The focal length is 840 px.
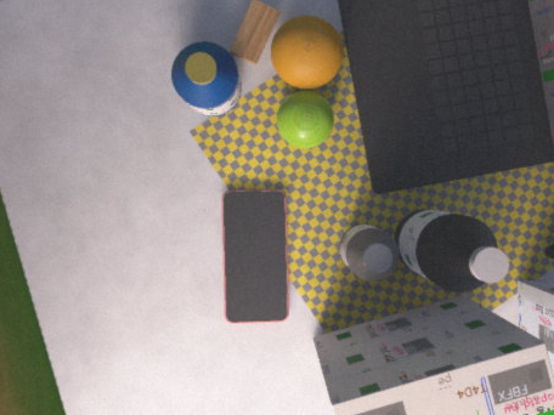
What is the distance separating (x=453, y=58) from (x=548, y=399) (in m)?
0.44

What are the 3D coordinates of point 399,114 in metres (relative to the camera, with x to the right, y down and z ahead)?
(0.144, -0.110, 0.977)

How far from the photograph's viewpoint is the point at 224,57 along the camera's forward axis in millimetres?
856

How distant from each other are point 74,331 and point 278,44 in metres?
0.41

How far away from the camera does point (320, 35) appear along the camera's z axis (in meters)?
0.91

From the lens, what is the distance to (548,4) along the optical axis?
3.068 ft

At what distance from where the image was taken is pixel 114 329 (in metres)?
0.99

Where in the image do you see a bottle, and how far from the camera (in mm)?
(369, 251), 853 mm

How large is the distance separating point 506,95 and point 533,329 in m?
0.28

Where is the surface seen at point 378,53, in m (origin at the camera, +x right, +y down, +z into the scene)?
(0.119, -0.181, 0.974)

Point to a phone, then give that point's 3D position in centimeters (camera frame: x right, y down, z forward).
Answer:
(255, 256), at (-2.4, 5.7, 98.4)

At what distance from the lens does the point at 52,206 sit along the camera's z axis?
989mm

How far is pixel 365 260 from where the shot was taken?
85.3 centimetres

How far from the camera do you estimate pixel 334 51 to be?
3.018 ft

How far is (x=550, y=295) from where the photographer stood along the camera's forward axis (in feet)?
2.87

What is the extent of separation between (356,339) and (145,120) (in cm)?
35.1
